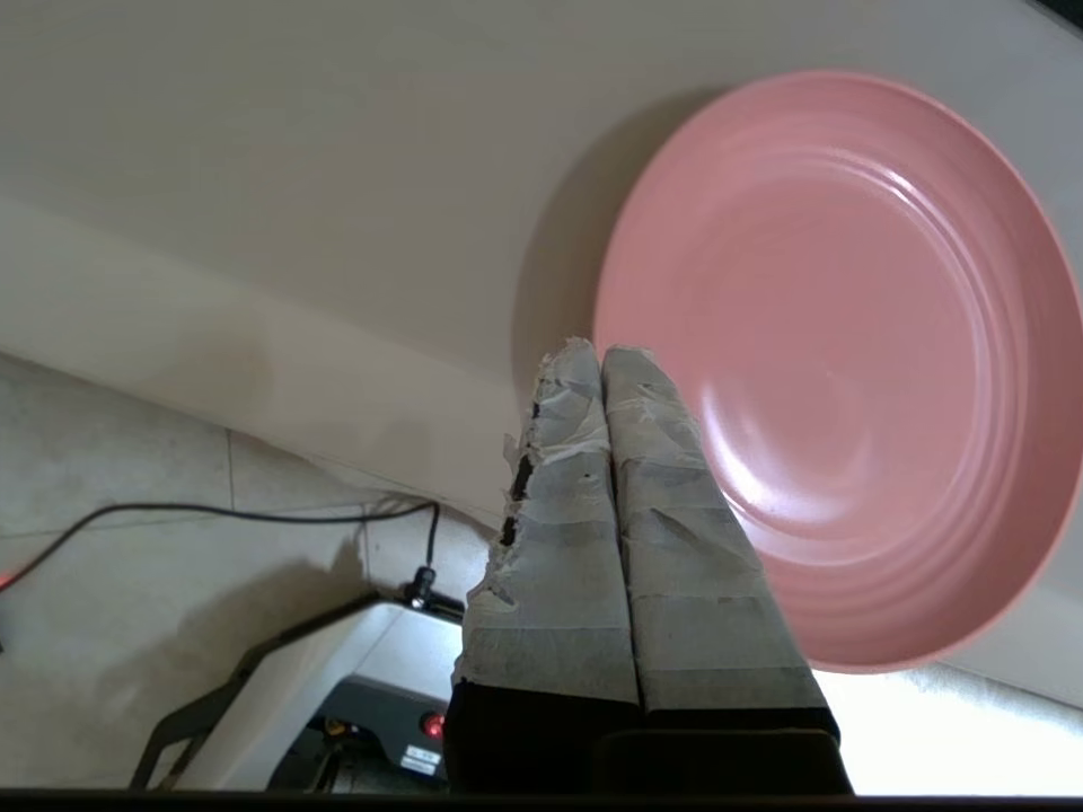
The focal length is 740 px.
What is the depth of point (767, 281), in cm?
26.8
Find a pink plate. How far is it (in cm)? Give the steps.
Location: (841, 285)
Edge pixels: (706, 108), (1027, 585)
Size in pixels = √((1027 − 706)² + (585 − 108)²) = 575 px
Physical size ≈ 19.7 cm
Distance from the camera = focal length × physical size / size in pixels = 740 × 19.7 / 575 = 25.4 cm
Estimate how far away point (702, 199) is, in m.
0.251
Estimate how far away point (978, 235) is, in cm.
28.4
